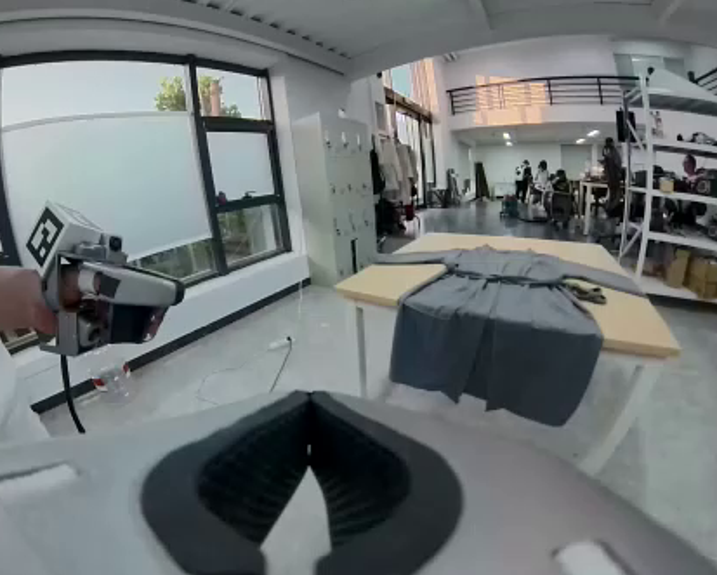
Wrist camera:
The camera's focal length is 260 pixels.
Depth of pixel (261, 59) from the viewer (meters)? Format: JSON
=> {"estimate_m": 2.068}
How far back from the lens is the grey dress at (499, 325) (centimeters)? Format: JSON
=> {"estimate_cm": 64.2}
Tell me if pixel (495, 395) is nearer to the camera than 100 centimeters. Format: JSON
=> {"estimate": true}
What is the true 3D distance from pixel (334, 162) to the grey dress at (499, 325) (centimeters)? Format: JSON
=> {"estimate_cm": 238.3}
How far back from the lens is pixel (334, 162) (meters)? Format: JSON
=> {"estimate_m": 2.497}
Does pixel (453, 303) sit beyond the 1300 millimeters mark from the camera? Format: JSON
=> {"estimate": false}
